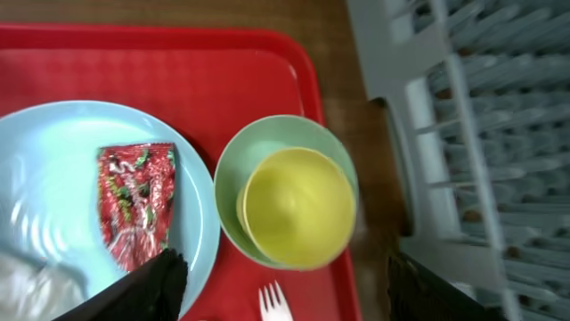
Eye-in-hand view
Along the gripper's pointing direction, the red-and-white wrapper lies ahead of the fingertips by 11.2 centimeters.
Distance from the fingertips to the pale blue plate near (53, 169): 21.2 centimeters.
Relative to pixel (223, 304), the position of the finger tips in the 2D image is higher.
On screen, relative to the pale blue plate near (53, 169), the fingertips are lower.
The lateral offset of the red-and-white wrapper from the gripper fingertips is 11.5 centimeters left.
